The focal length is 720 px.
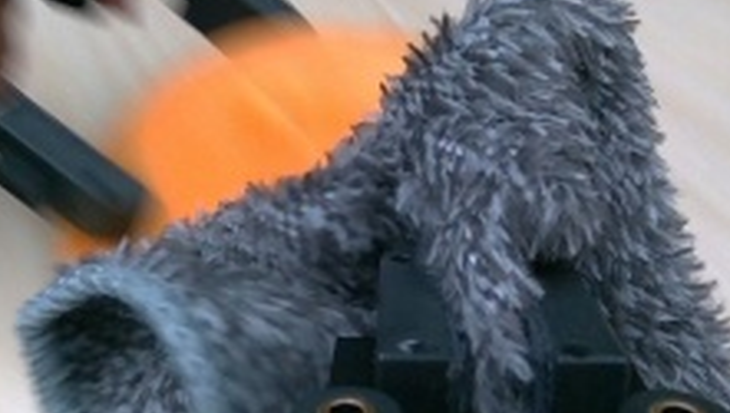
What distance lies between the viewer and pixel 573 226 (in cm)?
8.8

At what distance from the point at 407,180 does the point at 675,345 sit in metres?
0.042

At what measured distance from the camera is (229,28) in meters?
0.190

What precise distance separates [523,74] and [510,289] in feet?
0.093

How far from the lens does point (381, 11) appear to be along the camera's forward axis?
14.20 inches

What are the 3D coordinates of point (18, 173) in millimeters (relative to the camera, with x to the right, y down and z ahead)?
(-72, -7, 154)

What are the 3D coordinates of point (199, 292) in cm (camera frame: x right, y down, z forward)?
(-2.1, 1.1, 9.1)

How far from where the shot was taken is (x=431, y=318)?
0.080m

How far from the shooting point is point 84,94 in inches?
12.97

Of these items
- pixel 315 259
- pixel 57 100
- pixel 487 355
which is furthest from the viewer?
pixel 57 100

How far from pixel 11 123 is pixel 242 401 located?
9.3 centimetres

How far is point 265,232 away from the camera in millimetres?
103

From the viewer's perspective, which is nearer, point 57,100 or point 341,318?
point 341,318

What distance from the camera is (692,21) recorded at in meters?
0.335

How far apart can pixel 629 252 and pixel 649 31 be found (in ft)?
0.890

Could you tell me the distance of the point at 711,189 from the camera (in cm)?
25.7

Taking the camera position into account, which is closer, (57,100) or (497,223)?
(497,223)

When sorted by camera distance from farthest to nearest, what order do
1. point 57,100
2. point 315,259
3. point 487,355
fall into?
1. point 57,100
2. point 315,259
3. point 487,355

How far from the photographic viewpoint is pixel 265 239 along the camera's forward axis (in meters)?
0.102

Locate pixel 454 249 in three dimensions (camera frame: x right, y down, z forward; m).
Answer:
(0.011, 0.005, 0.086)

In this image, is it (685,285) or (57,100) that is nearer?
(685,285)

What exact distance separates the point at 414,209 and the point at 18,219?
0.230m

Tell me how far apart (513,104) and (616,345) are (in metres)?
0.034
